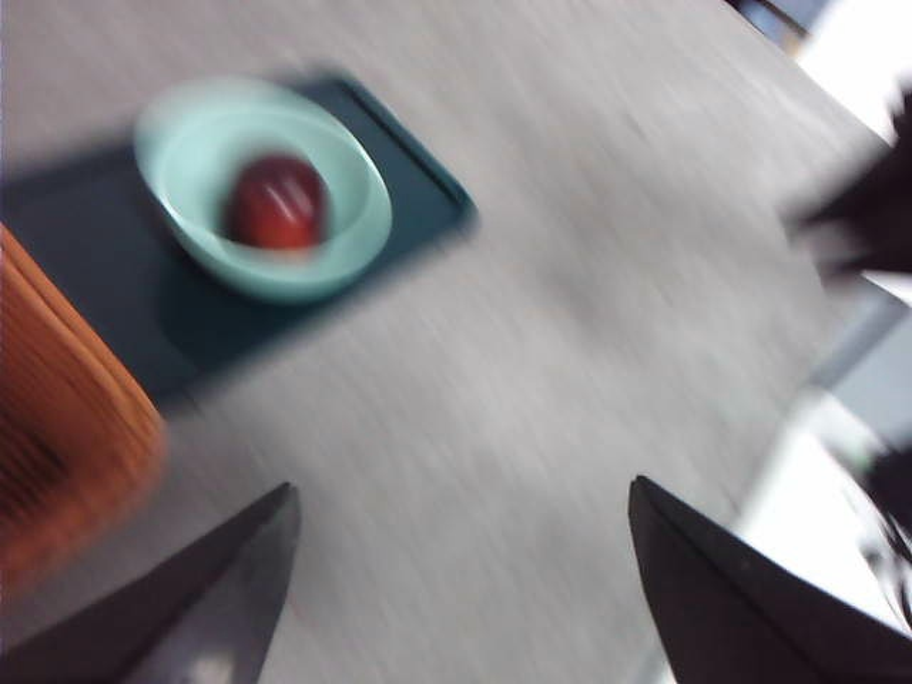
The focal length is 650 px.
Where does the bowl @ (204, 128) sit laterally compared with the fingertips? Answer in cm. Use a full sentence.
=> The TCP must translate sideways to align with the bowl @ (204, 128), by 15.1 cm to the left.
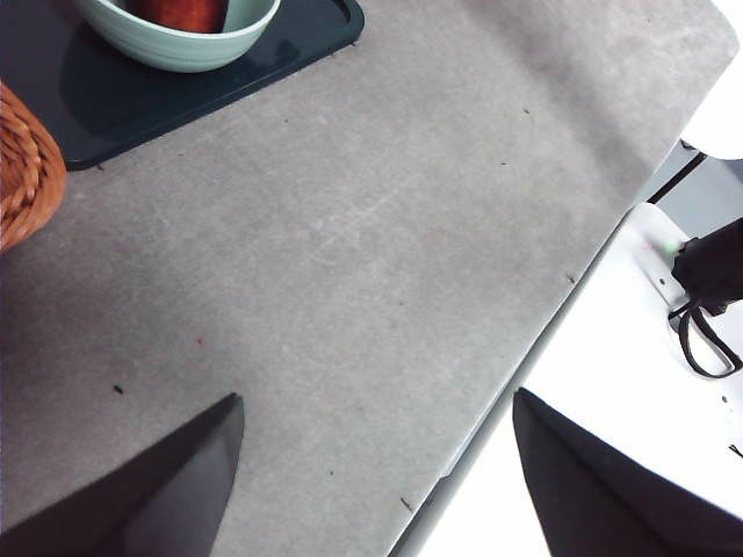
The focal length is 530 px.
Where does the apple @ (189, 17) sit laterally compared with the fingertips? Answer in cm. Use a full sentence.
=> The TCP must translate sideways to align with the apple @ (189, 17), by 10.9 cm to the left.
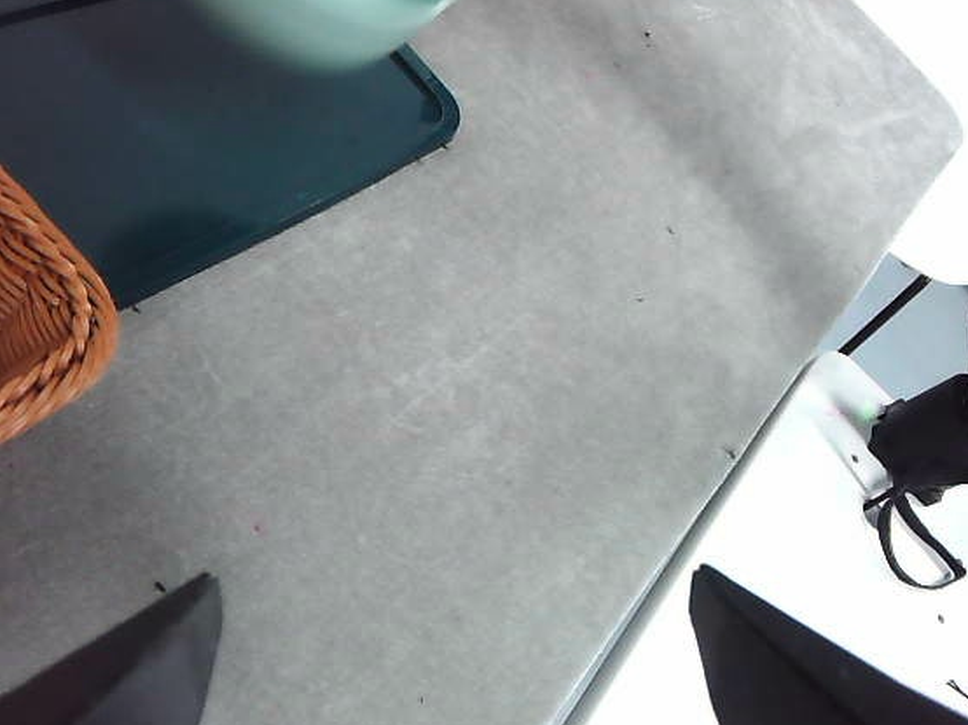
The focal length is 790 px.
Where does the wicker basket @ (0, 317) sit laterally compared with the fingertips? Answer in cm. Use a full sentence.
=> The TCP must translate sideways to align with the wicker basket @ (0, 317), by 16.8 cm to the left.
